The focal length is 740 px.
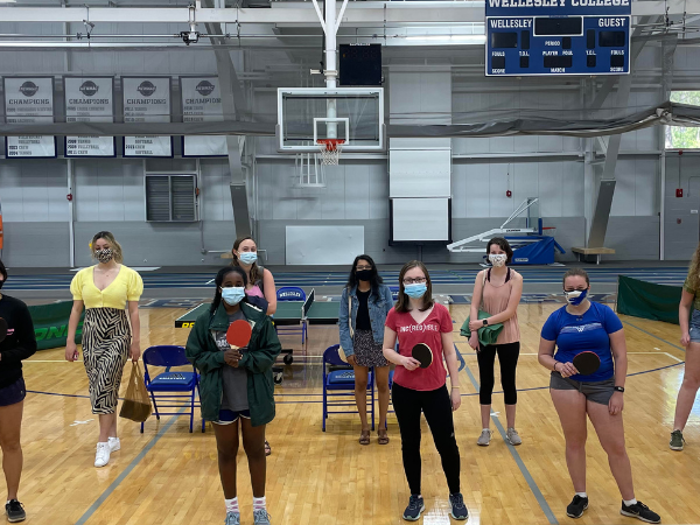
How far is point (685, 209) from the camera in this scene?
2268 centimetres

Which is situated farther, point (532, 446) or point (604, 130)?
point (604, 130)

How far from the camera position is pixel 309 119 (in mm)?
13505

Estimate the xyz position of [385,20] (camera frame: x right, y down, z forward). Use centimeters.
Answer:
(74, -500, 1519)

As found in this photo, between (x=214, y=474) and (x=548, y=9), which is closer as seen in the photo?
(x=214, y=474)

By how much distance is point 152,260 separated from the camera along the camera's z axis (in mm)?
23067

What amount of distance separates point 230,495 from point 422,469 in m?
1.71

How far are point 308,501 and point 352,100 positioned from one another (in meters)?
9.43

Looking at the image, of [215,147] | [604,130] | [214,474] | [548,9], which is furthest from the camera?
[215,147]

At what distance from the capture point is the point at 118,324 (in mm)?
5610

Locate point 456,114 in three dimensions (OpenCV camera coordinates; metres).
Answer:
(2.47, -3.41, 16.94)

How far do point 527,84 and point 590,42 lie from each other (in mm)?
9186

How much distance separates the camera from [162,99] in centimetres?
1986

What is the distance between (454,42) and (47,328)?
13.6 meters

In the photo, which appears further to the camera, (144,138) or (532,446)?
(144,138)

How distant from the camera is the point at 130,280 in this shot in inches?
222

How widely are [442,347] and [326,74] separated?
9.69m

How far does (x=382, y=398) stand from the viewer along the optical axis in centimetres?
610

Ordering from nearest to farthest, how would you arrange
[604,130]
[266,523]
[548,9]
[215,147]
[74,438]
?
[266,523], [74,438], [548,9], [604,130], [215,147]

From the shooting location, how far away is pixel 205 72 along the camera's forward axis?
1961 centimetres

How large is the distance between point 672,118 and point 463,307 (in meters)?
5.81

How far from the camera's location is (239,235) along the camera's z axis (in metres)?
21.7

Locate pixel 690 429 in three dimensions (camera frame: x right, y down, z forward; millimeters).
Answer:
(2961, 1458, 6267)
